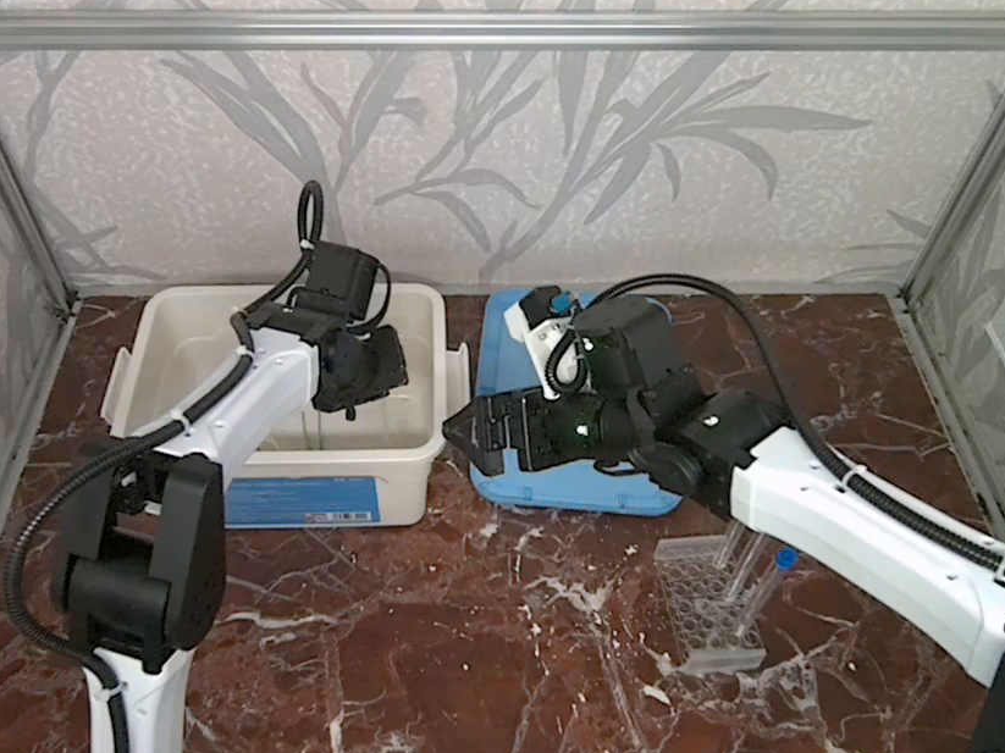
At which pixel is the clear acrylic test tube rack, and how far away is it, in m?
(695, 575), 0.940 m
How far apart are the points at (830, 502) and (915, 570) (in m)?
0.060
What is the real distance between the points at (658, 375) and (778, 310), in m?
0.666
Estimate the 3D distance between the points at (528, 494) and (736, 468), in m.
0.462
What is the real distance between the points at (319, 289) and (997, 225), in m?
0.864
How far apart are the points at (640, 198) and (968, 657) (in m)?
0.792
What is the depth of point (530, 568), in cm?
97.5
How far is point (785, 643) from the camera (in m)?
0.921
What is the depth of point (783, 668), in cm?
90.3
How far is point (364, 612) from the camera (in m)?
0.942
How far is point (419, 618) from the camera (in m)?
0.938
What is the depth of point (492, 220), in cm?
120.0
